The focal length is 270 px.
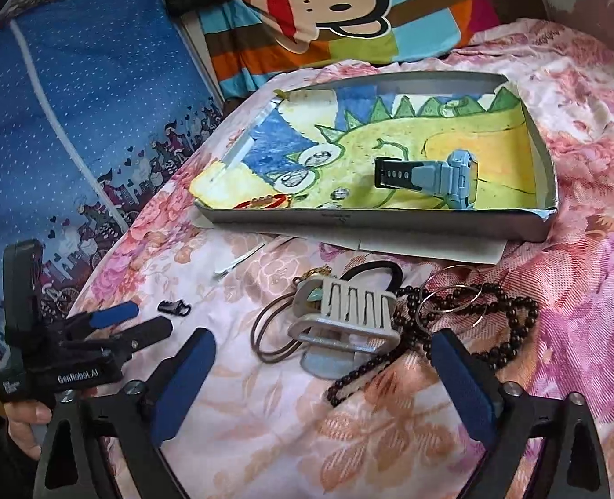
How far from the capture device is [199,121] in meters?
1.064

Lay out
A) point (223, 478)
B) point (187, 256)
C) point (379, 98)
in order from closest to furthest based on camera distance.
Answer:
point (223, 478) → point (187, 256) → point (379, 98)

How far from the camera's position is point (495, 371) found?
0.292 ft

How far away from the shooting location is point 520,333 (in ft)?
0.300

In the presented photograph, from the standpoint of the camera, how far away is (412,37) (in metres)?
0.799

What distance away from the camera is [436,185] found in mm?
155

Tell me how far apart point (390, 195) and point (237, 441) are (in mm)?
211

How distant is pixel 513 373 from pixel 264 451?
0.428 feet

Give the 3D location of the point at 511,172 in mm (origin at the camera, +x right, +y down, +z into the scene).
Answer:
(173, -68, 175)

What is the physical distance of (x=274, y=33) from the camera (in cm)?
97.9

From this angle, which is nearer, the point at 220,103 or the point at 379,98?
the point at 379,98

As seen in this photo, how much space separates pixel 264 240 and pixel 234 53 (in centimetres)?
136.3

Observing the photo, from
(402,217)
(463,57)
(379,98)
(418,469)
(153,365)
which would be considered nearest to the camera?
(418,469)

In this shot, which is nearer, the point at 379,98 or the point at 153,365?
the point at 153,365

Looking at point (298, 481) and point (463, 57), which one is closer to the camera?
point (298, 481)

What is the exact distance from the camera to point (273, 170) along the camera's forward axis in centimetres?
30.9

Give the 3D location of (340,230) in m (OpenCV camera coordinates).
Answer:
(0.027, -0.015, 0.215)

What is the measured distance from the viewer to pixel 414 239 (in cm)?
18.4

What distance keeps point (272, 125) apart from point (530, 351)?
0.394 metres

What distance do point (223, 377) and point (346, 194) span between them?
0.593 feet

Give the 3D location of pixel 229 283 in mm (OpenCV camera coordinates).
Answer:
(-65, 28, 217)

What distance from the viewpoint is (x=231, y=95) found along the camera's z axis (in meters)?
1.202

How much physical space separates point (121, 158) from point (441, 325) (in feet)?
3.323
